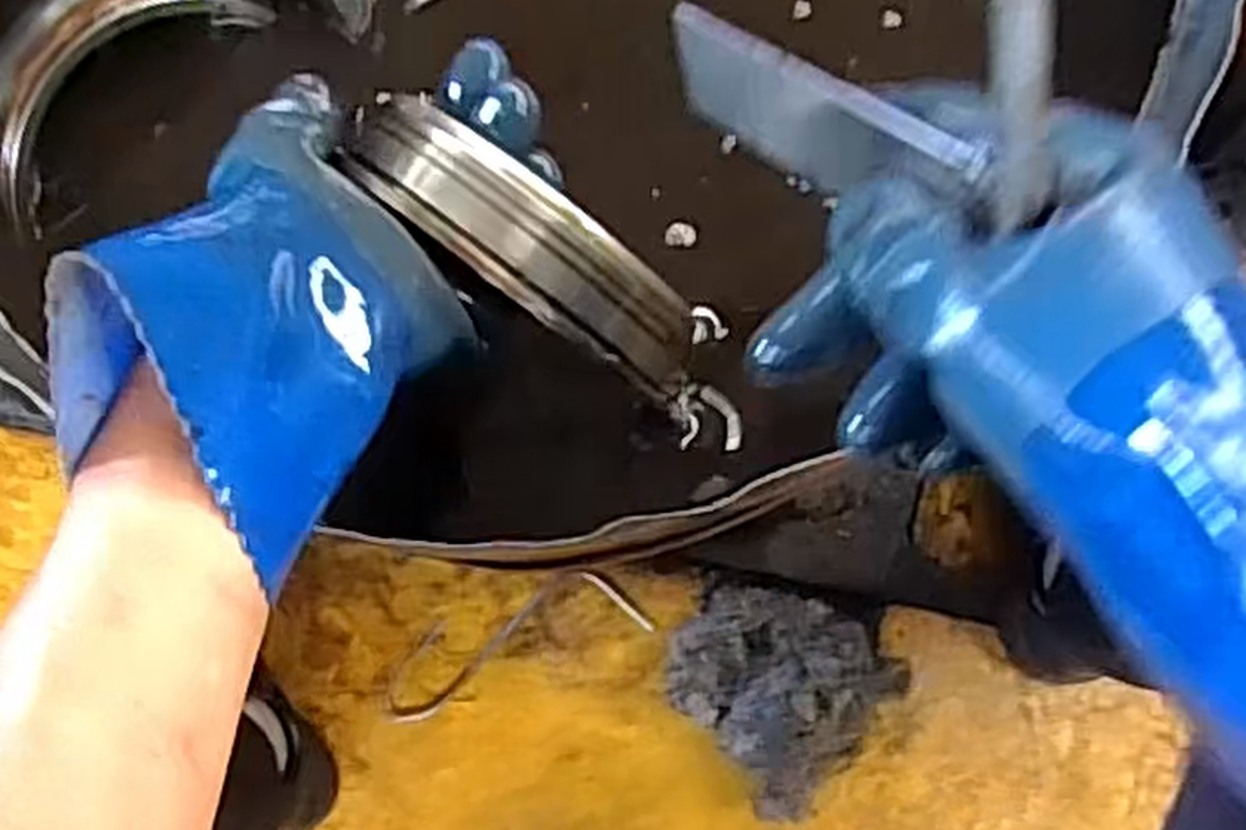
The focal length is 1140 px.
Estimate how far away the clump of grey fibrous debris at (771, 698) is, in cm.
80.3
